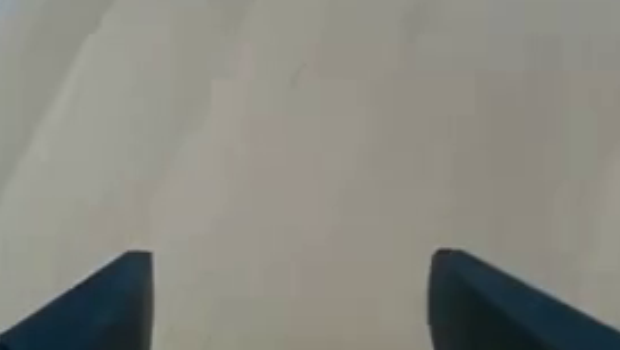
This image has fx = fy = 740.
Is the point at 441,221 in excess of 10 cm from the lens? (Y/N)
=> Y
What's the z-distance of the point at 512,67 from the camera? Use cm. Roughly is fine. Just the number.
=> 17
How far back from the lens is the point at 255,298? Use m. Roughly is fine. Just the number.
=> 0.16
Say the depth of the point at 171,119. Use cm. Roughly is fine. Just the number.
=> 19
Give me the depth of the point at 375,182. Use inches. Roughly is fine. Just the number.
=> 7
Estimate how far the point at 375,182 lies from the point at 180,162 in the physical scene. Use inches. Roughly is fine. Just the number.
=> 2
